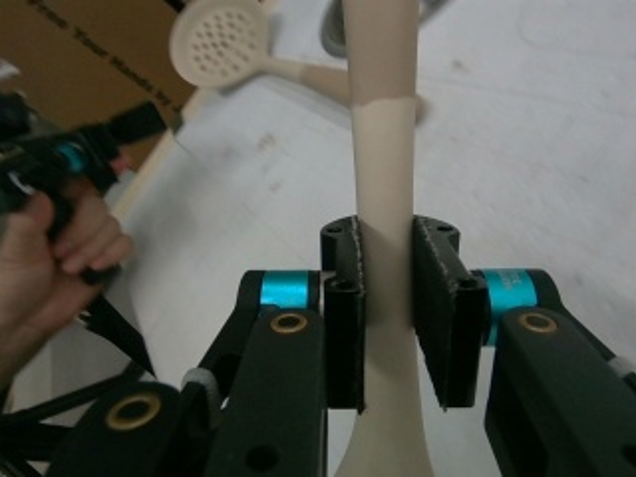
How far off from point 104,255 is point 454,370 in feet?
1.079

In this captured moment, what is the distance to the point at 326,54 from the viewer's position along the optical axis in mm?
334

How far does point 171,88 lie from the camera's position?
1.804 metres

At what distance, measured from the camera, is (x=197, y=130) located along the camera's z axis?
1.442ft

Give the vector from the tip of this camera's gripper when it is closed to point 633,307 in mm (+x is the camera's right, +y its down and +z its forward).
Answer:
(82, 15, 16)

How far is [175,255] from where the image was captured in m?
0.349

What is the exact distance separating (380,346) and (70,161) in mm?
248

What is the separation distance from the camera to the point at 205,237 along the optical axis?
0.328 m

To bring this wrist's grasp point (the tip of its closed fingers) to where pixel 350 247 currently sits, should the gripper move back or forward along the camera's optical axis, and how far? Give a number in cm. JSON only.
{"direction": "back", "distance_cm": 2.8}

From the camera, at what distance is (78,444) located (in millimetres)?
49

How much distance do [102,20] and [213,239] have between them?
165.4 centimetres

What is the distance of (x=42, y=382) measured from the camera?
2.130 metres

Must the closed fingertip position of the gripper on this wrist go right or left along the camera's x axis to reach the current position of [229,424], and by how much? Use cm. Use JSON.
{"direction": "left", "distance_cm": 2.5}

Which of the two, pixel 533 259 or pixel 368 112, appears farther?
pixel 533 259

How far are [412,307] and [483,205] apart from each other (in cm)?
10.5

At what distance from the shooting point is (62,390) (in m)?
1.952

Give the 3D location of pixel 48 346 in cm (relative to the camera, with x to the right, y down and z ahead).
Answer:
(-138.4, 55.9, 229.5)

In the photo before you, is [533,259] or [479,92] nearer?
[533,259]

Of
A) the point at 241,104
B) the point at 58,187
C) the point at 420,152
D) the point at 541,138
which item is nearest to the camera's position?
the point at 541,138

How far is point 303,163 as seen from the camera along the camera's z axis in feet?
0.935

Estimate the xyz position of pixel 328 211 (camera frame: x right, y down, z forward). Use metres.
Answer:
(0.007, -0.015, 0.245)

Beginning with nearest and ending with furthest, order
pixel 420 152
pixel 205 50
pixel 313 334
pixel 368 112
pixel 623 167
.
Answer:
pixel 313 334 → pixel 368 112 → pixel 623 167 → pixel 420 152 → pixel 205 50

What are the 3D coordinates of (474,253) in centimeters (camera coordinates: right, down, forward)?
(6.4, 0.6, 17.2)

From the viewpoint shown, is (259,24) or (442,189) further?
(259,24)

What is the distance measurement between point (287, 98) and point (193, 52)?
15.3 cm

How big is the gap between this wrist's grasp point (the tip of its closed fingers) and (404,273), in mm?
23

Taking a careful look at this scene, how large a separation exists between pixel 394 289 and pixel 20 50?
74.23 inches
